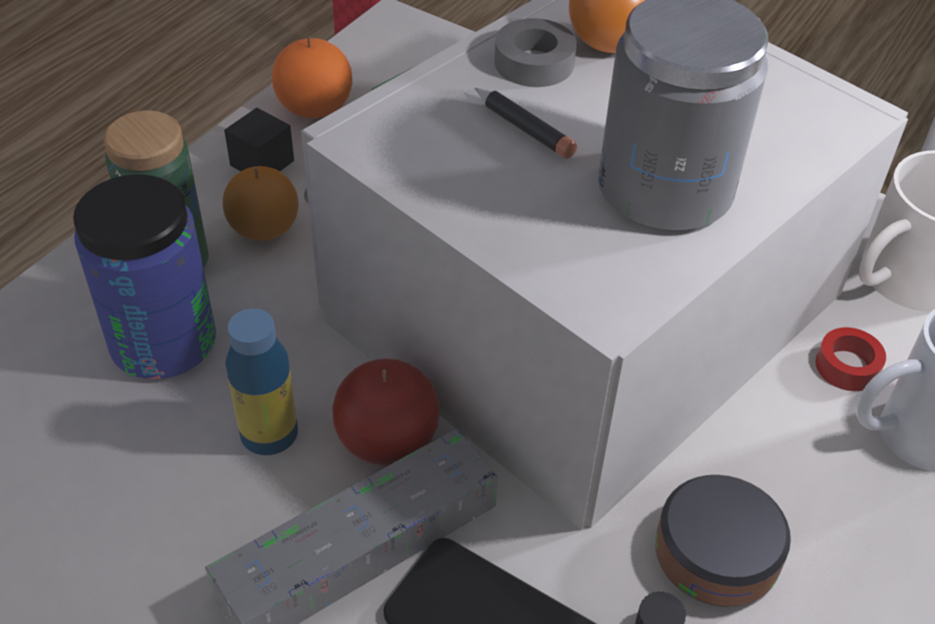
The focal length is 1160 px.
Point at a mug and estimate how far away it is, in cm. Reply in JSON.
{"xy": [907, 402], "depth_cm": 81.2}
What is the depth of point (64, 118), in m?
2.28
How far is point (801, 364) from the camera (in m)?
0.90
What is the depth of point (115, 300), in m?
0.81
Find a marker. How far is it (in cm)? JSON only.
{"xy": [528, 123], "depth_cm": 78.7}
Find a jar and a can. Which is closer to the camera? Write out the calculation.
Jar: pixel (681, 110), depth: about 65.9 cm
Can: pixel (722, 540), depth: about 75.0 cm
Depths: 65.9 < 75.0
Answer: jar
